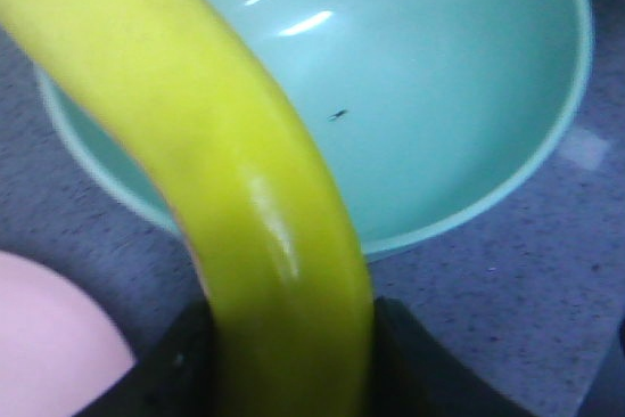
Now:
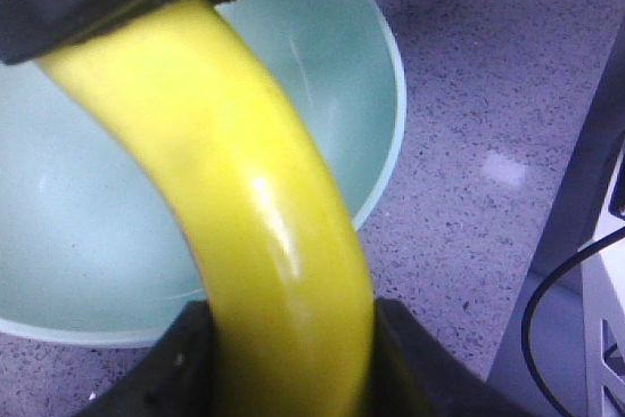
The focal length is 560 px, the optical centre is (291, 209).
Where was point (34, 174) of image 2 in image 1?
hidden
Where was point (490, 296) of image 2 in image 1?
[623, 270]
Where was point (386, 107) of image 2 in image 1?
[555, 63]
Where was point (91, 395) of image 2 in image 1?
hidden
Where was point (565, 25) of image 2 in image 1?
out of view
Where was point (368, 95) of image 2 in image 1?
[529, 50]
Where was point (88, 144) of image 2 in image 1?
hidden
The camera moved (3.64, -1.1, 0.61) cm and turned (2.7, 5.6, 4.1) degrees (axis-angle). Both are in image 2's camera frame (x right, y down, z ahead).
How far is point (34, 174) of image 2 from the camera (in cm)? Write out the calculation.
Same point in image 1: hidden, so can't triangulate
Estimated depth ≈ 26.2 cm
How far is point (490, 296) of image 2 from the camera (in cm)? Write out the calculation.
Same point in image 1: (623, 270)
Lens distortion: small
Without the rotation = (623, 270) rotated by (-2.7, -5.6, -4.1) degrees = (559, 272)
Shift in x = 559 - 490 = 69 px
Pixels from centre = 559 - 291 = 268 px
Depth = (focal length · move right - pixels from centre · move ahead) / shift = (560 · 3.64 - 268 · 0.61) / 69 = (2038.4 - 163.48) / 69 = 1874.92 / 69 = 27.2 cm
